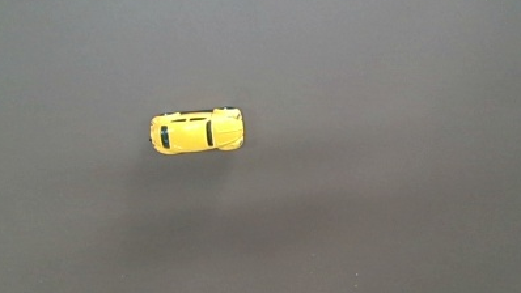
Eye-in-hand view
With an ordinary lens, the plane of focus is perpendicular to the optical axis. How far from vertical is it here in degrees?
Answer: 77
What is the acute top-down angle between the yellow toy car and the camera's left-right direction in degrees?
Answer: 3
